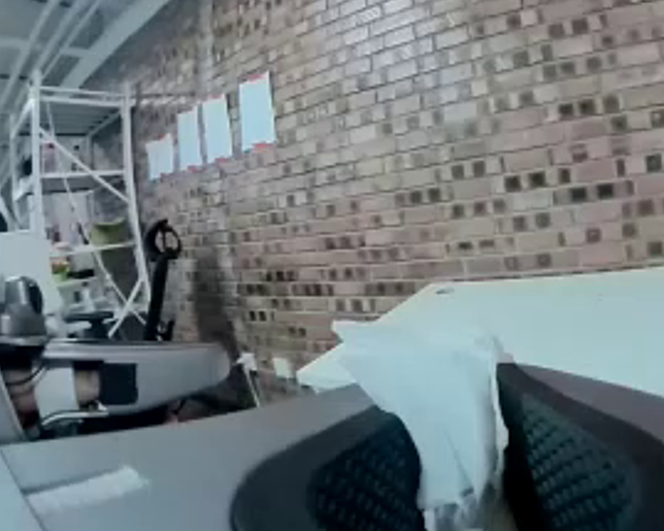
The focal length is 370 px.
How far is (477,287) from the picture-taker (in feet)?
3.393

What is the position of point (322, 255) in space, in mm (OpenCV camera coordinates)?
(-39, -37, 1502)

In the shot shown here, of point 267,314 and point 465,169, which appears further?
point 267,314

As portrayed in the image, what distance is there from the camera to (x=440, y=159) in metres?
1.094

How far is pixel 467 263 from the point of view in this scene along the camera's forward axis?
3.663 feet

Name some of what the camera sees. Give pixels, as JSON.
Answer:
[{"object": "white tissue", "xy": [438, 413]}]

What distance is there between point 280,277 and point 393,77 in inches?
37.62

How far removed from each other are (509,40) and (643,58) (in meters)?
0.397

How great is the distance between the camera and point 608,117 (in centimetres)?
73.8

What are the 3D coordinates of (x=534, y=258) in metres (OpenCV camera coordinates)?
(0.574, -0.004, 0.973)

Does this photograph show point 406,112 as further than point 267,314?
No

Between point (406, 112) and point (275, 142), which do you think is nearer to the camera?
point (406, 112)

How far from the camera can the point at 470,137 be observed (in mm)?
1013

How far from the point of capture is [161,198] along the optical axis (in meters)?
2.265

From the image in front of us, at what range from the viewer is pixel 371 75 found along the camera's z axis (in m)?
1.190

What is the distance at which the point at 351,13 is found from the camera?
1194 mm

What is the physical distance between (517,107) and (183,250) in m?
1.891

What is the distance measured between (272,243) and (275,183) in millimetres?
252
